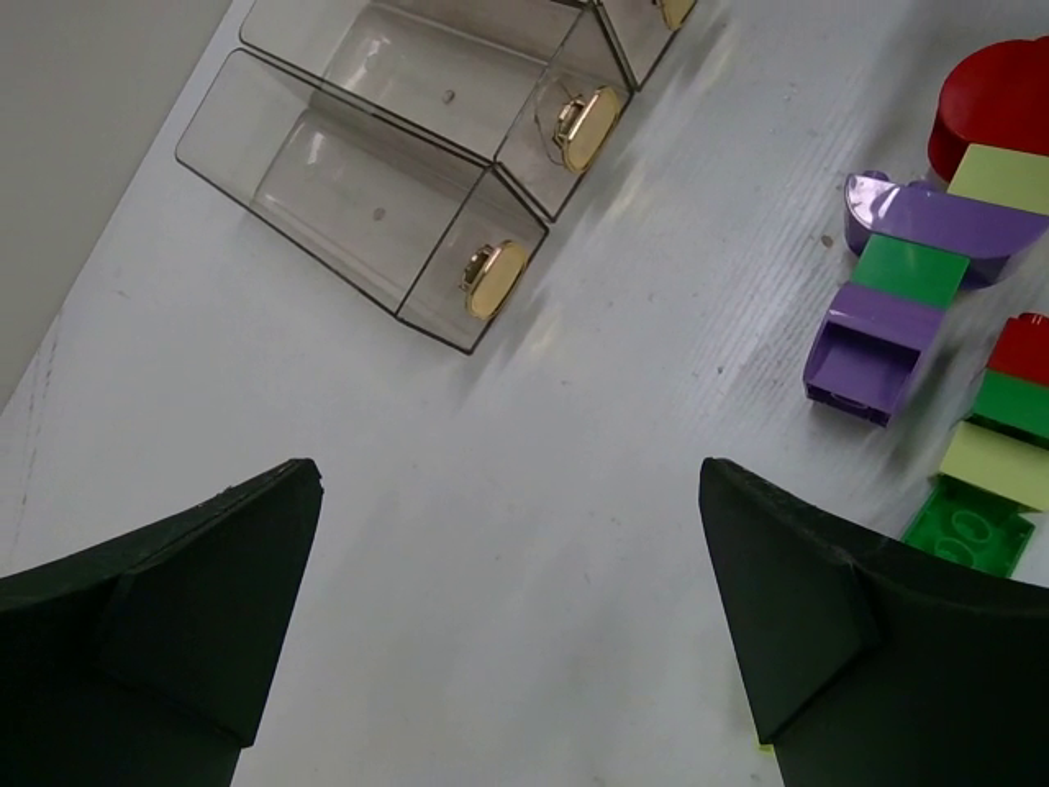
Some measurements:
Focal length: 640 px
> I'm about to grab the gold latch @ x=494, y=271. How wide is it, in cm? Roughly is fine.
2 centimeters.
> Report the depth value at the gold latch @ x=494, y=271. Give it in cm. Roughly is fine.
29 centimeters.
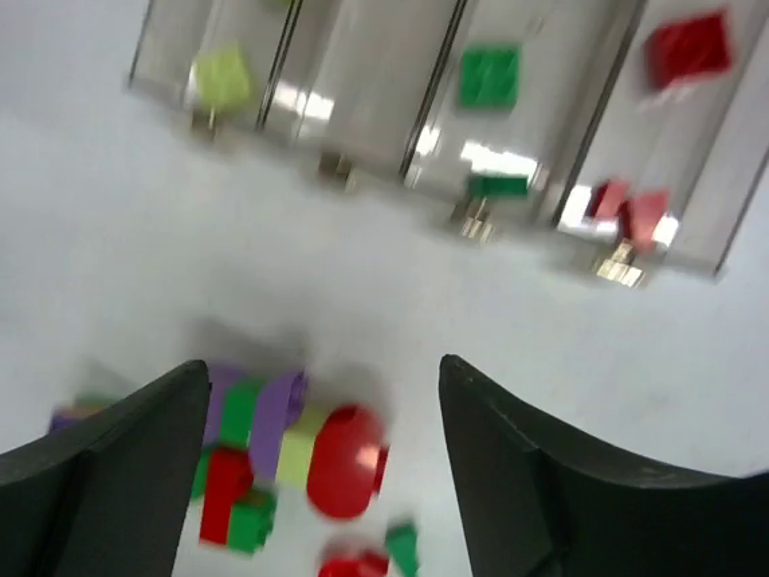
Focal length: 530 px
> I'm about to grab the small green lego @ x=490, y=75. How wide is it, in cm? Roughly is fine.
3 centimeters.
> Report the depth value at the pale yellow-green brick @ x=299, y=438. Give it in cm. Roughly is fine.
31 centimeters.
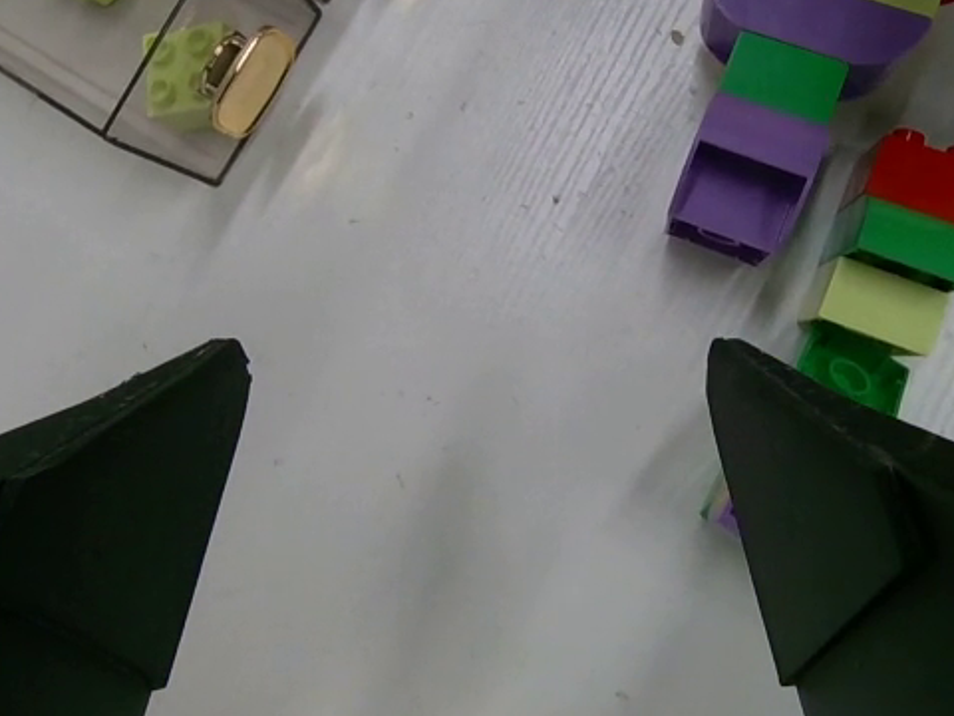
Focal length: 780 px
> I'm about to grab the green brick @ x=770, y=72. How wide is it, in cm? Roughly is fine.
2 centimeters.
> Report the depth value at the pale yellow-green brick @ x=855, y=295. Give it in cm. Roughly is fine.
22 centimeters.
